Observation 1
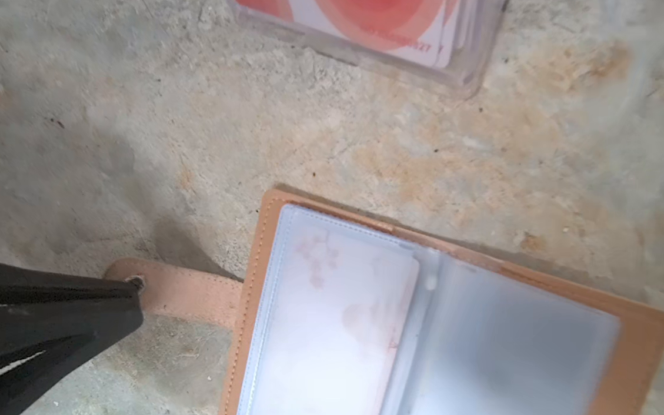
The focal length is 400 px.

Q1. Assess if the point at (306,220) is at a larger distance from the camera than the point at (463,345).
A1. yes

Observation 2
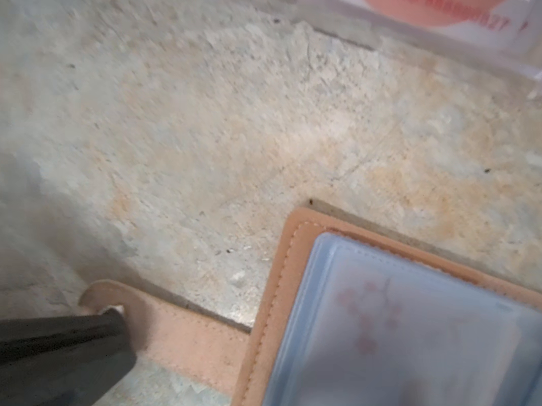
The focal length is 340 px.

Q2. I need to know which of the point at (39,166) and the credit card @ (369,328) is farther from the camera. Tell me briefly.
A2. I'd go with the point at (39,166).

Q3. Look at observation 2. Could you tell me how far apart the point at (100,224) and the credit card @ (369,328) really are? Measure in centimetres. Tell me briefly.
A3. Somewhere around 9.6 centimetres.

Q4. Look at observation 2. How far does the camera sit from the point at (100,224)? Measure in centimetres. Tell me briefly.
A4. Close to 12.9 centimetres.

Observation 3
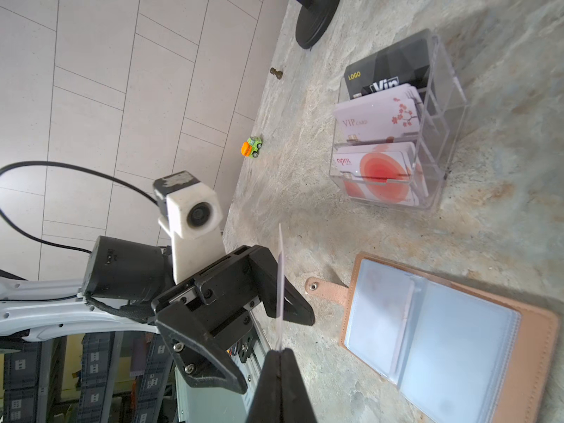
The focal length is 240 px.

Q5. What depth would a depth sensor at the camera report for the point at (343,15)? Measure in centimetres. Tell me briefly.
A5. 40.9 centimetres.

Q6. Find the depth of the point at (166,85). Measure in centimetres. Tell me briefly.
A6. Around 61.4 centimetres.

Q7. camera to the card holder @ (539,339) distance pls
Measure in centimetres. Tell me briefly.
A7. About 15.0 centimetres.

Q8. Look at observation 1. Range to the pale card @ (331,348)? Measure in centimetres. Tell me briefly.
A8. Depth: 16.0 centimetres.

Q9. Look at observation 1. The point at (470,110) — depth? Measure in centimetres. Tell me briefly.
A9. 15.3 centimetres from the camera.

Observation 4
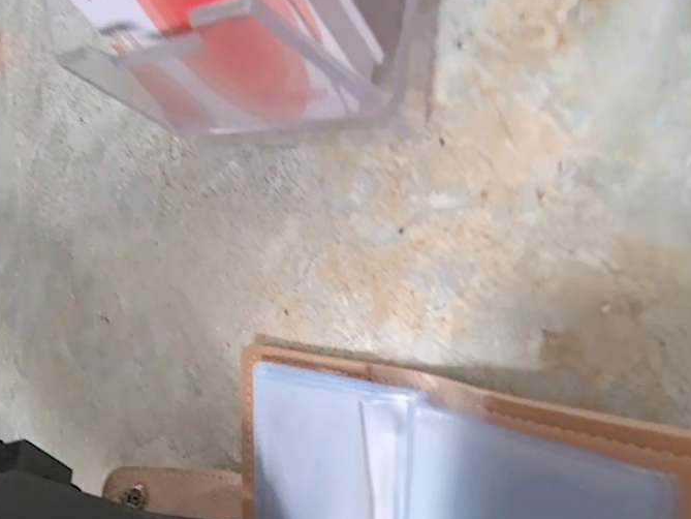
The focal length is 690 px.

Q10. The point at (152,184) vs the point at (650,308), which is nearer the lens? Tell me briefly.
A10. Should be the point at (650,308).

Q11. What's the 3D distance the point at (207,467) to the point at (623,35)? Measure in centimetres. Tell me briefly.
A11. Looks like 18.9 centimetres.

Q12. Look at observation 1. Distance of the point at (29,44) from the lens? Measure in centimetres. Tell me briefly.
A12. About 23.8 centimetres from the camera.

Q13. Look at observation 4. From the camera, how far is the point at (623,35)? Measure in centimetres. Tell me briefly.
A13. 13.0 centimetres or so.

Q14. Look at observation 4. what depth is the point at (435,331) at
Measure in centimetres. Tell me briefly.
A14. 16.3 centimetres from the camera.

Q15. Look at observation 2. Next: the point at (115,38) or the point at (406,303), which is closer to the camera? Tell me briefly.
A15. The point at (406,303), by the look of it.

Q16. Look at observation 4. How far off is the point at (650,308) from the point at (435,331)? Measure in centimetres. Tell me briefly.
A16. My estimate is 5.2 centimetres.

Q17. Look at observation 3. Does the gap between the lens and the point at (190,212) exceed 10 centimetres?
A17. yes

